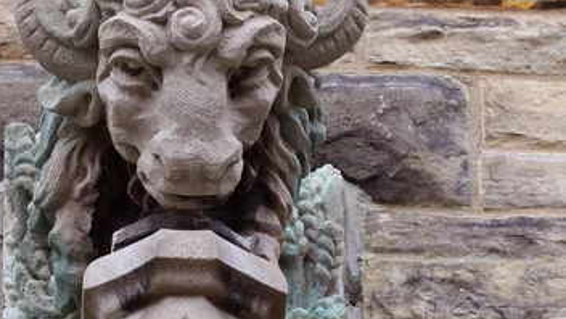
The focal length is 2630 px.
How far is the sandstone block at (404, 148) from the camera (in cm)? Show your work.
Edge pixels: (321, 150), (469, 149)
Real size ≈ 25.9 cm
Apparent size = sqrt((469 - 321)^2 + (150 - 149)^2) = 148 px
Depth = focal length * real size / apparent size = 2630 * 25.9 / 148 = 460.2 cm
